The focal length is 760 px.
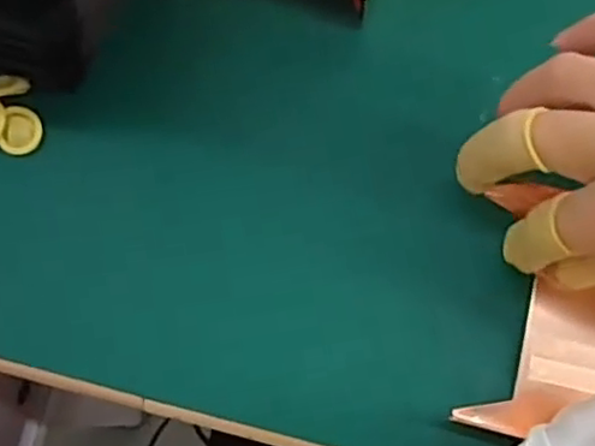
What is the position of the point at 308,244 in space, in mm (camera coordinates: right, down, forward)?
(5, 9, 333)

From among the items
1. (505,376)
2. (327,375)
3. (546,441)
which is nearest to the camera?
(546,441)

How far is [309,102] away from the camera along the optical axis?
1.090ft

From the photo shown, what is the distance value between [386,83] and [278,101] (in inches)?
1.89

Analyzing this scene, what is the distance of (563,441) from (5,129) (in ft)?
0.762

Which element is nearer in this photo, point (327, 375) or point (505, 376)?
point (505, 376)

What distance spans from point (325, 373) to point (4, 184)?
15.2 cm

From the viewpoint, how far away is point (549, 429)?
237 millimetres

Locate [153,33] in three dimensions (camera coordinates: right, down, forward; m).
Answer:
(-0.062, -0.081, 0.322)

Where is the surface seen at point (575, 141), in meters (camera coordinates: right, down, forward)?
(0.080, -0.024, 0.218)

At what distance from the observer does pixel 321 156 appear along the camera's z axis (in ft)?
1.098

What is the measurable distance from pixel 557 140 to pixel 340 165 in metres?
0.126

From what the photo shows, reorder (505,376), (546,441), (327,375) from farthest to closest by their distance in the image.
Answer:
(327,375) > (505,376) > (546,441)

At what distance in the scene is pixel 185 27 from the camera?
32.5 centimetres

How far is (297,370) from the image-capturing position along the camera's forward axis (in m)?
0.320

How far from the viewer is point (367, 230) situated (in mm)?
332

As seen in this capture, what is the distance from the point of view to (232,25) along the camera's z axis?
0.327 meters

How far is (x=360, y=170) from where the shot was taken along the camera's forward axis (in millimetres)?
334

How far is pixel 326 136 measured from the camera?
13.14 inches

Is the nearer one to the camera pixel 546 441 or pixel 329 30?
pixel 546 441

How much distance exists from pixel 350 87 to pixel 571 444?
6.76 inches

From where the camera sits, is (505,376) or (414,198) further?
(414,198)
